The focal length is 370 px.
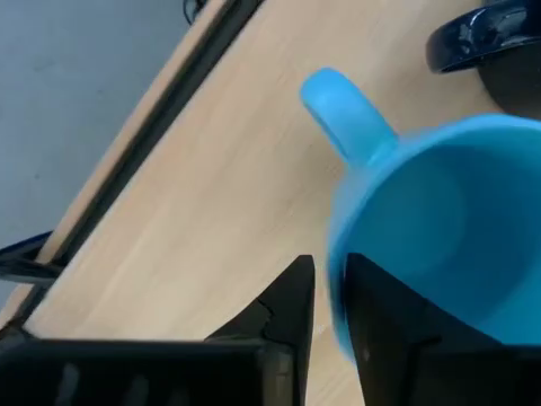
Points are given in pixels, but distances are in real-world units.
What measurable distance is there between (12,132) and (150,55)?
0.490 m

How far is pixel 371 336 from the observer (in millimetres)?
76

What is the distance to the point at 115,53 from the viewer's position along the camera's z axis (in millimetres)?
1100

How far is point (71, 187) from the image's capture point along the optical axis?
119.1cm

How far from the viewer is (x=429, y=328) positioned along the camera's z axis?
0.060m

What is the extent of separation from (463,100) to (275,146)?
0.306 ft

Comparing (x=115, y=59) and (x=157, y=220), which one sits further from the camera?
(x=115, y=59)

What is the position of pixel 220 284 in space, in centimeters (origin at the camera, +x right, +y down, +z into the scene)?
(-2.6, 4.3, 19.6)

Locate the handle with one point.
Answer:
(346, 113)

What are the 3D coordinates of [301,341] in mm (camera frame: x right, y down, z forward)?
(5, 24, 62)

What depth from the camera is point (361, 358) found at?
84 mm

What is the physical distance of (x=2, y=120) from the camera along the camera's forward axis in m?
1.161

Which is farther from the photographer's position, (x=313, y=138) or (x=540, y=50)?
(x=313, y=138)

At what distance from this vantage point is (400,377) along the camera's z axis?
61mm

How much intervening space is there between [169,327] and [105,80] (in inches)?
43.34

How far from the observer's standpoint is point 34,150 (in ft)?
3.849

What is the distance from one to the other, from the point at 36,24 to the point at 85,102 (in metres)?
0.246

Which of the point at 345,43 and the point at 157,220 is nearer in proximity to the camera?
the point at 345,43
